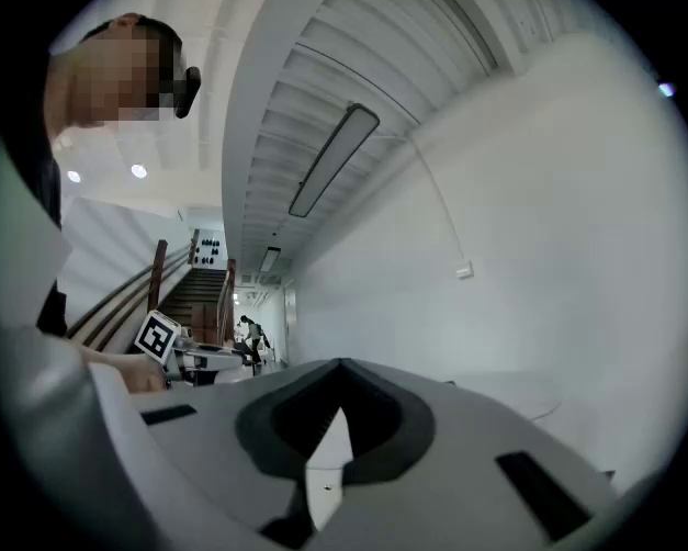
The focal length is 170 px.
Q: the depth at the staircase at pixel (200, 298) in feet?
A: 9.4
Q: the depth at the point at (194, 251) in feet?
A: 12.2
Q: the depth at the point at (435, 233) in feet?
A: 3.3
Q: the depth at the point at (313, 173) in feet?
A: 3.8
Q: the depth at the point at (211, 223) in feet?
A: 14.1
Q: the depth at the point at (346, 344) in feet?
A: 5.7
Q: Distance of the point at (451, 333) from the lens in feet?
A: 2.8
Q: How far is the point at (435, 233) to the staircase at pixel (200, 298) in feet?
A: 13.7
